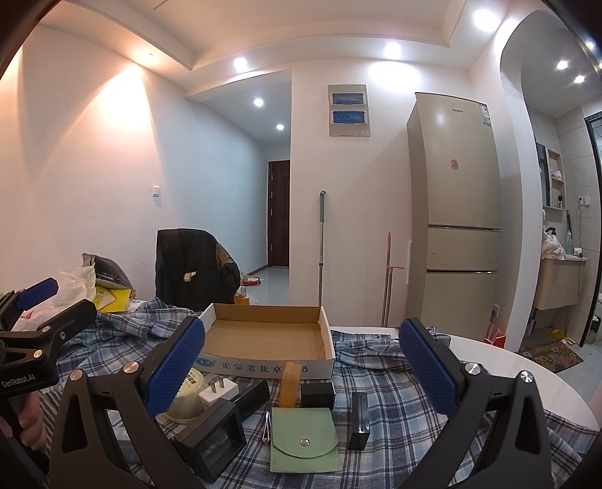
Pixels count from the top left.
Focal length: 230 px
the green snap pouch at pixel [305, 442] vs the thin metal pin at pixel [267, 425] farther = the thin metal pin
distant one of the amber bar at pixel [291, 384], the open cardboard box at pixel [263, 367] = the open cardboard box
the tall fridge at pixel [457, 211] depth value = 1.056 m
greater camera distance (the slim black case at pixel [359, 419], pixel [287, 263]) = pixel [287, 263]
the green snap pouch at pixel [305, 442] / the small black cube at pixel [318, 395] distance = 0.066 m
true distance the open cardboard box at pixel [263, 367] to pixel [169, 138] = 2.434 m
